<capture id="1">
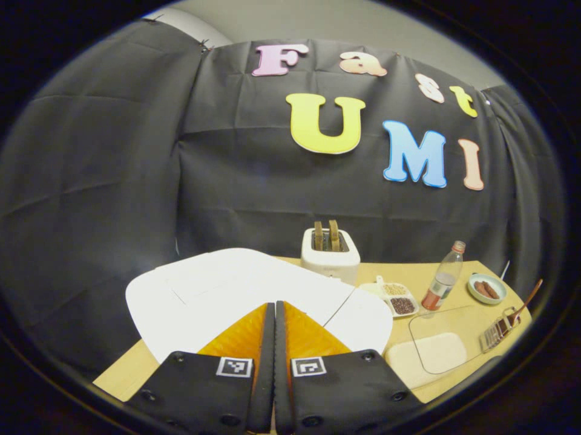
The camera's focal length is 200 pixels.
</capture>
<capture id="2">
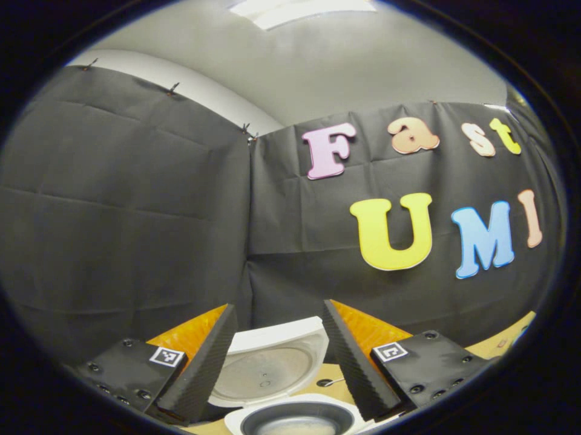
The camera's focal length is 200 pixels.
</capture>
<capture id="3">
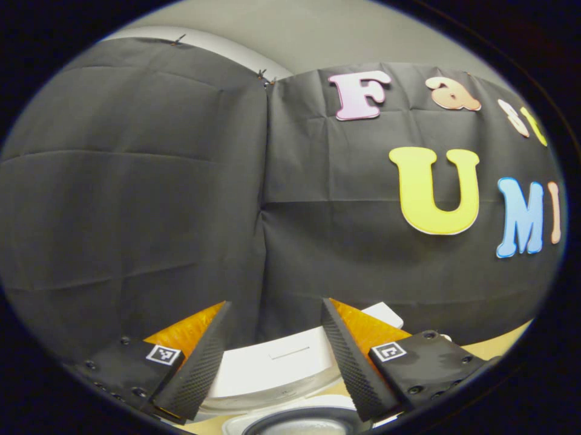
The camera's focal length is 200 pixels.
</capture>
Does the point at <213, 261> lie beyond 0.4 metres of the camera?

Yes

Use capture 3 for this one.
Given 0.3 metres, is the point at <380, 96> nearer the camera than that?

No

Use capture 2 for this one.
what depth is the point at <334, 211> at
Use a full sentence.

The distance from the camera to the point at <334, 211> comes out to 0.886 metres.

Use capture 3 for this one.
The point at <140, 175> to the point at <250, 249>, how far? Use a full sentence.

As the crow flies, the point at <140, 175> to the point at <250, 249> is 0.553 metres.

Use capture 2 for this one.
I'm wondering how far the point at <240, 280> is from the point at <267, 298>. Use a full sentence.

The real-world distance between the point at <267, 298> and the point at <240, 280> is approximately 0.172 metres.

